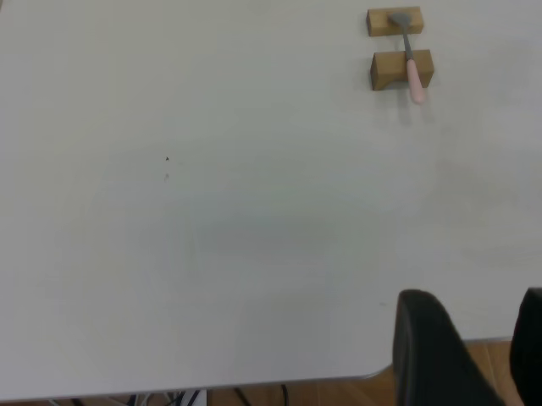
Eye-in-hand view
What's the distance to the spot at x=401, y=325 from the camera position? (in mm)
122
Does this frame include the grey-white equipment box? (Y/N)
N
Judging by depth only, is the spot at x=175, y=211 nearer to the viewer than the spot at x=69, y=377? (Y/N)
N
What's the straight distance from the spot at x=442, y=243 over to the spoon at x=412, y=66? (in mm)
195
